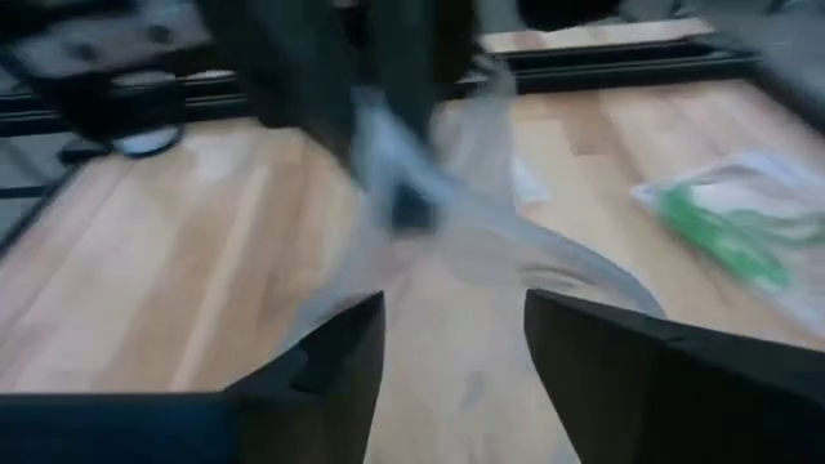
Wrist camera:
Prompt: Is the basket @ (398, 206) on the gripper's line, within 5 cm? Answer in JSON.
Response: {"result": null}

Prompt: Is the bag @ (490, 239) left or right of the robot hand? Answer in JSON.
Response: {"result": "right"}

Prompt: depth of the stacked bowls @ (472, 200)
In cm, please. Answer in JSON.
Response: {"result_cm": null}

